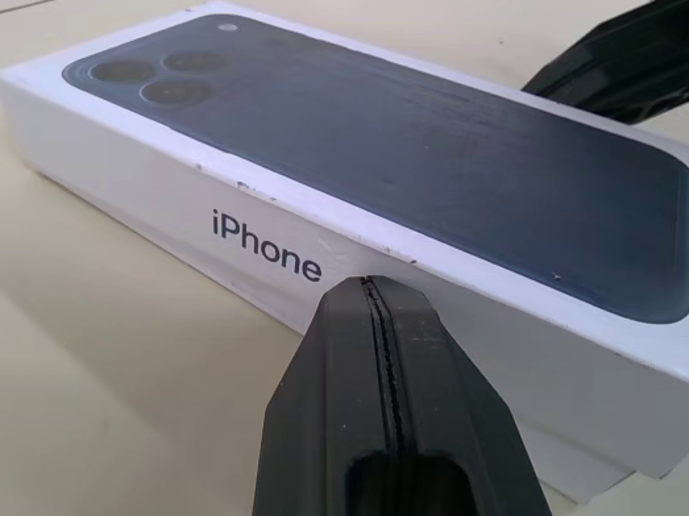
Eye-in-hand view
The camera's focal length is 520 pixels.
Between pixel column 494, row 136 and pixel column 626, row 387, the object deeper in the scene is pixel column 494, row 136.
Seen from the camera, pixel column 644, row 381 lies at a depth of 3.4 in.
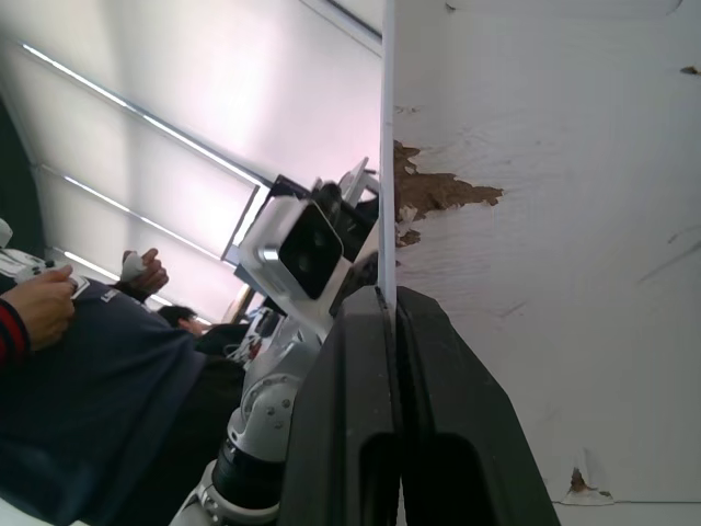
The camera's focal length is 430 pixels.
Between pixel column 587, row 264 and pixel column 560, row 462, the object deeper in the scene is pixel column 587, row 264.
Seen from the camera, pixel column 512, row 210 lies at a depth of 5.1 in.
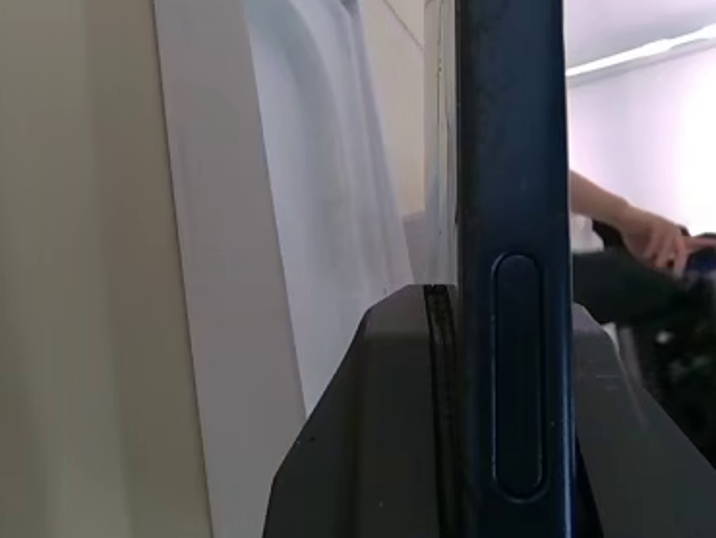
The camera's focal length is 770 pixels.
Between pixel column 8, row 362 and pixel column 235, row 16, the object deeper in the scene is pixel column 235, row 16.
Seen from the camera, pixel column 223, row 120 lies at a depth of 7.8 in.
